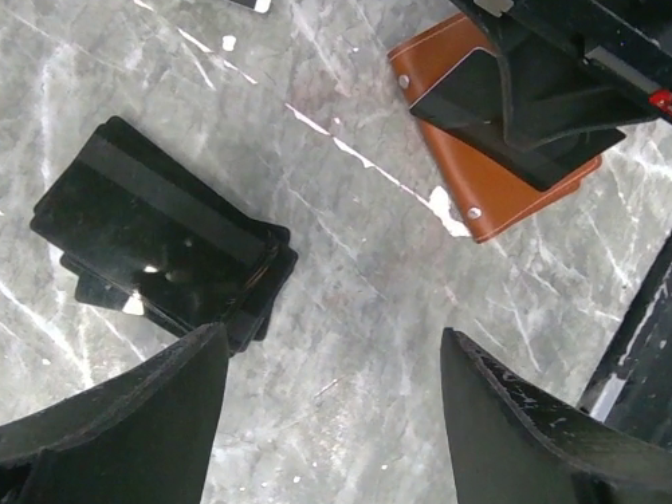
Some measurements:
<question>Report the depth value at the spot at column 133, row 264.</question>
<answer>approx. 250 mm</answer>
<question>please estimate depth for the spot at column 290, row 160</question>
<answer>approx. 279 mm</answer>
<question>What's the z-distance of the spot at column 517, row 145 from the camera?</question>
<answer>approx. 264 mm</answer>
<question>I'm trying to tell which is farther from the camera, the spot at column 543, row 321 or the spot at column 112, row 181.</question>
<answer>the spot at column 543, row 321</answer>
<question>If I'm looking through this camera, how far away is the spot at column 309, row 54?</question>
<answer>approx. 281 mm</answer>
<question>how far is the spot at column 290, row 160 from the spot at column 112, row 181 in real life</question>
<answer>approx. 80 mm</answer>
